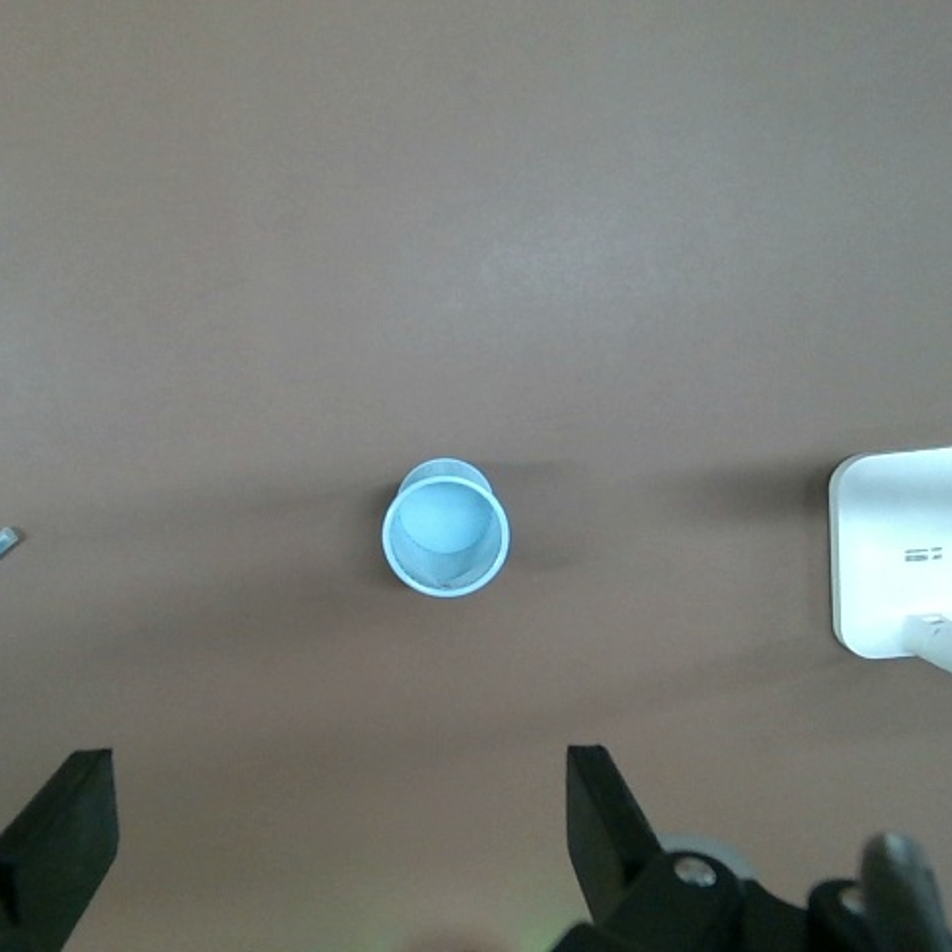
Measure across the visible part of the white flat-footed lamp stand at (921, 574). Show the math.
True span: about 16.2 cm
Opposite edges: (910, 452), (929, 662)
Span in pixels = sqrt((929 - 910)^2 + (662 - 452)^2) = 211 px
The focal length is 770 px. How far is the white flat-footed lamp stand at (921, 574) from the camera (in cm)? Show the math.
Depth = focal length * true span / span in pixels = 770 * 16.2 / 211 = 59.1 cm
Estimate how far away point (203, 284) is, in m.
0.629
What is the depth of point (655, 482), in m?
0.628
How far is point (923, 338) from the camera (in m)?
0.596
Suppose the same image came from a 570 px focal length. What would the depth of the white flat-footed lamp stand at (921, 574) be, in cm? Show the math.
Depth = focal length * true span / span in pixels = 570 * 16.2 / 211 = 43.8 cm
